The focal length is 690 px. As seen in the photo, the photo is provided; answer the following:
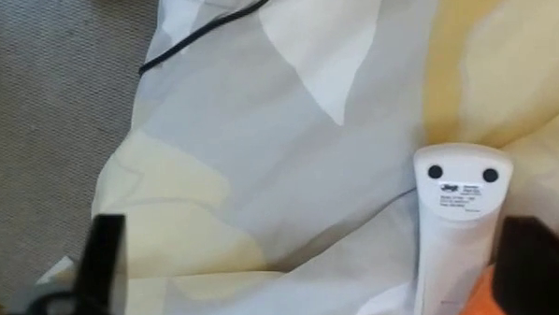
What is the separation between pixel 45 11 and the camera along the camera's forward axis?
1294mm

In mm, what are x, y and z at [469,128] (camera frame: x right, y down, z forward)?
(127, -20, 491)

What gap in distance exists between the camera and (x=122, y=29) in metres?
1.270

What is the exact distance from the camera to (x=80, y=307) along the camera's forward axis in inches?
4.37

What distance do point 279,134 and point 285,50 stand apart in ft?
0.198

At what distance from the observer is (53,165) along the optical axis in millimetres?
1335

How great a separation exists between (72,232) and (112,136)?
0.221m

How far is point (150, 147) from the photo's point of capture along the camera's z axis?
0.533 meters

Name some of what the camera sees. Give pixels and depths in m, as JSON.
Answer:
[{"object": "white remote", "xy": [458, 242], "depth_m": 0.494}]

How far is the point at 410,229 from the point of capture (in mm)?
510

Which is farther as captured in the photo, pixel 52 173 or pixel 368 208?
pixel 52 173

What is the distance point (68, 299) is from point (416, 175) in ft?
1.276

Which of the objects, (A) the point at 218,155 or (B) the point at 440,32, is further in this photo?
(A) the point at 218,155

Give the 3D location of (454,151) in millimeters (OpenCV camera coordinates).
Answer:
(114, -4, 475)

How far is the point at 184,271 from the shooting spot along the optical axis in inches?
21.28

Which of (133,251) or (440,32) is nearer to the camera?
(440,32)

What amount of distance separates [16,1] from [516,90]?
1.094 m

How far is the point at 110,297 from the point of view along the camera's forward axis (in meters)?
0.122
